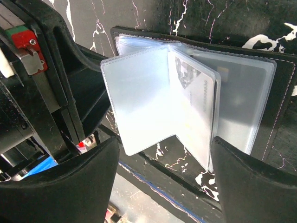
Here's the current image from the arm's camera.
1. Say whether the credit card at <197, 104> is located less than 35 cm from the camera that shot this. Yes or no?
Yes
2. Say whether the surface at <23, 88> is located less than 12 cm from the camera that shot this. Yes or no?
Yes
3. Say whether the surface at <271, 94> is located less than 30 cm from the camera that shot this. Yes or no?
Yes
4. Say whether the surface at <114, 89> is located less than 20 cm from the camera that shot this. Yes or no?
Yes
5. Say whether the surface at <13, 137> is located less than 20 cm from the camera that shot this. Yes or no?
Yes
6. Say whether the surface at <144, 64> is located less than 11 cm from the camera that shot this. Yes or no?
No
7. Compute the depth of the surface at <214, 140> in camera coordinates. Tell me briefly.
I'd estimate 13.3 cm.
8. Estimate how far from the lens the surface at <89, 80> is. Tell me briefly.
That's 14.9 cm.
